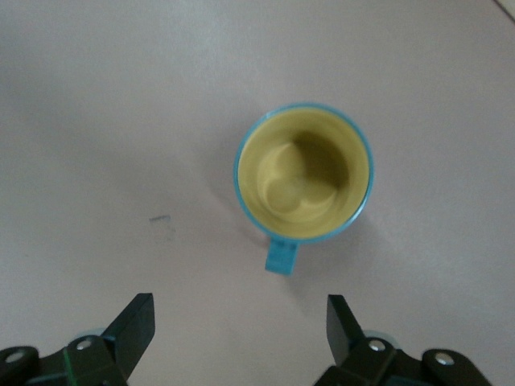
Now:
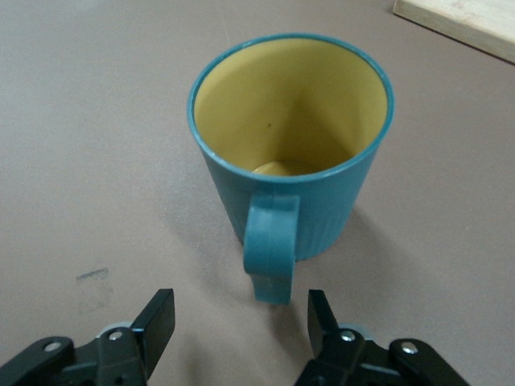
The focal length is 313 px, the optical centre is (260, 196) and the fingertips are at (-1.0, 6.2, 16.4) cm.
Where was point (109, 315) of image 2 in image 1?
[175, 246]
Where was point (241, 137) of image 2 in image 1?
[266, 141]
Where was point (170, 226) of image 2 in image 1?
[212, 187]
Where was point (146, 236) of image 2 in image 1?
[195, 194]
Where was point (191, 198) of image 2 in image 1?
[227, 163]
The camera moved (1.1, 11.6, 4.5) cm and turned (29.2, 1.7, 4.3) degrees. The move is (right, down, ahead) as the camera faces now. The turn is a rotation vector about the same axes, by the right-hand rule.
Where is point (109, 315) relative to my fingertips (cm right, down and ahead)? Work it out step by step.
Same point in image 1: (175, 246)
Lens distortion: small
With the camera's turn undone = (175, 246) rotated by (-29.2, -1.7, -4.3) degrees = (153, 454)
Shift in y = 454 - 315 = 139 px
Pixels from centre = 454 - 196 = 258 px
Depth = (focal length * move down - pixels from centre * move ahead) / shift = (313 * 11.6 - 258 * 4.5) / 139 = (3630.8 - 1161) / 139 = 2469.8 / 139 = 17.8 cm
Right of the camera ≈ -8.7 cm
Down from the camera ≈ 6.9 cm
Offset = (right, down, depth) - fingertips = (-8.7, 6.9, 17.8) - (-1.0, 6.2, 16.4) = (-7.7, 0.7, 1.4) cm
Would the fingertips close on that exact spot? no
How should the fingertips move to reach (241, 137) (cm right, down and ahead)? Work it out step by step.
Same point in image 1: (266, 141)
Lens distortion: small
With the camera's turn undone = (266, 141) rotated by (-29.2, -1.7, -4.3) degrees = (259, 305)
Shift in y = 305 - 137 = 168 px
Pixels from centre = 305 - 196 = 109 px
Depth = (focal length * move down - pixels from centre * move ahead) / shift = (313 * 11.6 - 109 * 4.5) / 168 = (3630.8 - 490.5) / 168 = 3140.3 / 168 = 18.7 cm
Right of the camera = (x - centre x) * depth / focal length = (241 - 260) * 18.7 / 313 = -1.1 cm
Down from the camera = (y - centre y) * depth / focal length = (137 - 196) * 18.7 / 313 = -3.5 cm
Offset = (right, down, depth) - fingertips = (-1.1, -3.5, 18.7) - (-1.0, 6.2, 16.4) = (-0.1, -9.7, 2.3) cm
Would the fingertips close on that exact spot? no
